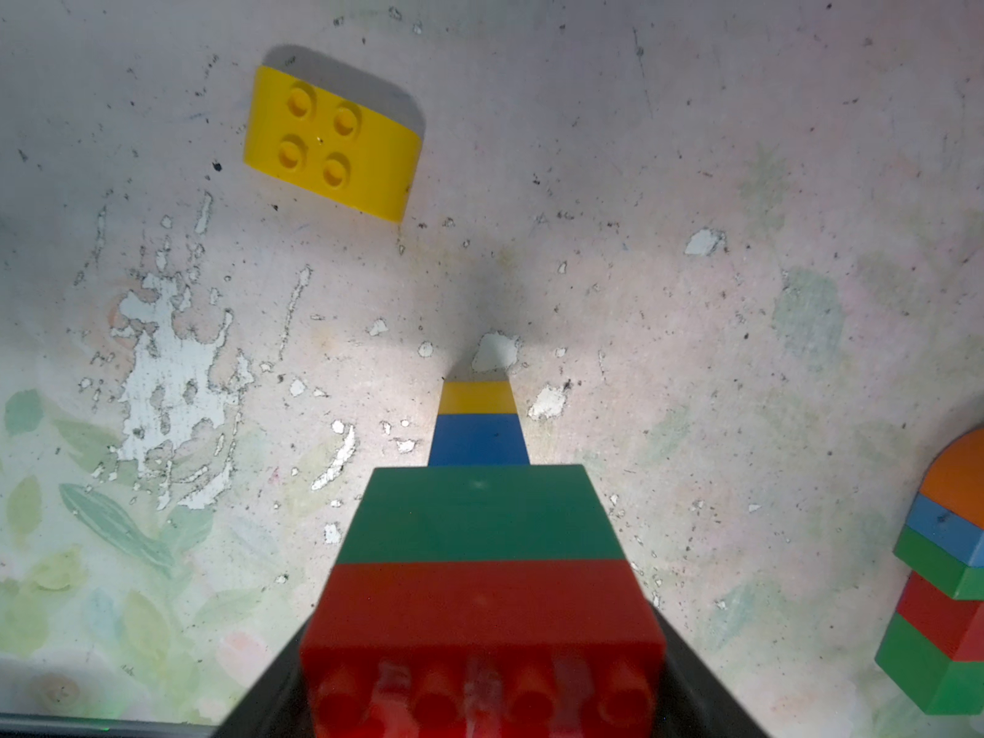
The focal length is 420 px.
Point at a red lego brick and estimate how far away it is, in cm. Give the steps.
Position in the image: (523, 649)
Opposite edges: (301, 648), (664, 648)
Size in the image = 664 - 301 = 363 px
Real size ≈ 5.7 cm
Depth = focal length × real size / size in the image = 420 × 5.7 / 363 = 6.6 cm
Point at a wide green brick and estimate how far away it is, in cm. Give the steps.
Position in the image: (432, 513)
Opposite edges: (354, 515), (604, 511)
Size in the image = √((604 - 354)² + (515 - 511)²) = 250 px
Real size ≈ 5.4 cm
Depth = focal length × real size / size in the image = 420 × 5.4 / 250 = 9.1 cm
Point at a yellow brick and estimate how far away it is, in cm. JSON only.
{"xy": [321, 142], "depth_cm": 15.1}
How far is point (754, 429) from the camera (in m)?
0.211
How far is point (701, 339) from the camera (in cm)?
19.7
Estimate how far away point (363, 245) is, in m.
0.181
